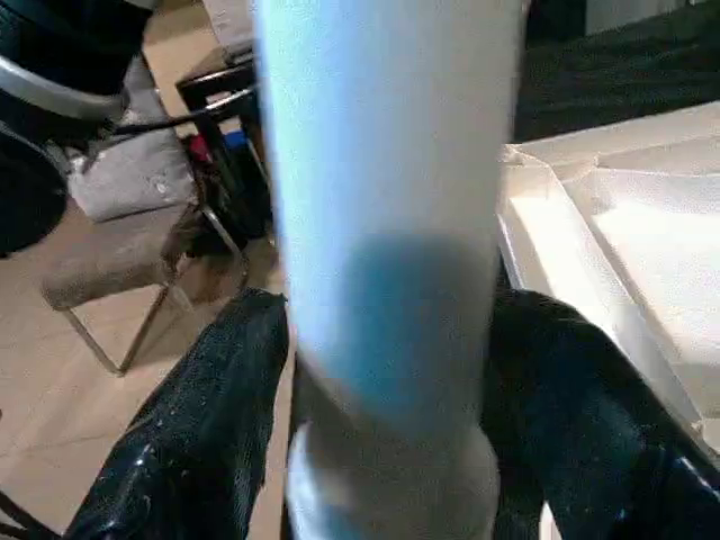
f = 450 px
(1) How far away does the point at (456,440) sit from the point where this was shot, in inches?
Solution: 3.4 in.
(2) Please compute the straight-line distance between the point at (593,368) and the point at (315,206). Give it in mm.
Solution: 51 mm.
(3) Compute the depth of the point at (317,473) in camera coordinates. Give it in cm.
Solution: 9.3 cm.
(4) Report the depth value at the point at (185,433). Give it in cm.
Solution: 6.1 cm.
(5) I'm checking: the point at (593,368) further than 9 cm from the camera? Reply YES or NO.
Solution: NO.
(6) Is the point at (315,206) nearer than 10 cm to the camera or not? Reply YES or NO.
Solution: YES.
